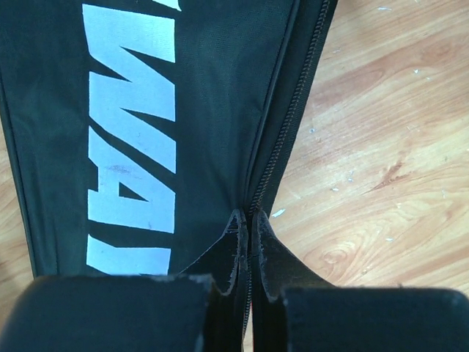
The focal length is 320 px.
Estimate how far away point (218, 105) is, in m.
0.168
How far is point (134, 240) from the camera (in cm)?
18.8
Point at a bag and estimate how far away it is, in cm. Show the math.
Location: (152, 88)
Edges: (5, 137), (294, 137)
Apparent size = 294 - 5 = 289 px
Real size ≈ 15.6 cm
Depth = focal length × real size / apparent size = 320 × 15.6 / 289 = 17.3 cm
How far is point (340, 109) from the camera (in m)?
0.182
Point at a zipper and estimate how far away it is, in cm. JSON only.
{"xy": [314, 49], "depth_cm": 16.8}
